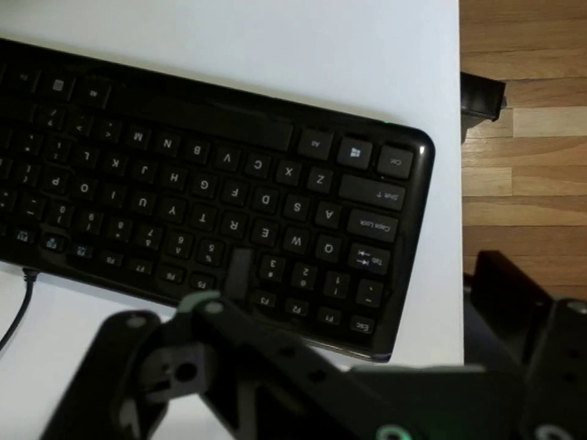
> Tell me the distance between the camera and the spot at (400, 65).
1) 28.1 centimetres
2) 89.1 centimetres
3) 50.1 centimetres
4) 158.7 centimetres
1
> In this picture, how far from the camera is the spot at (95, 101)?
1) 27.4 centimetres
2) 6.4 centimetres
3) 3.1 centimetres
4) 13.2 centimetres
1
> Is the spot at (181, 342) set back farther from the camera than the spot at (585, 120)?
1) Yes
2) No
2
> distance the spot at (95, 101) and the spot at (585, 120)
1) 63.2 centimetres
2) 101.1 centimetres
2
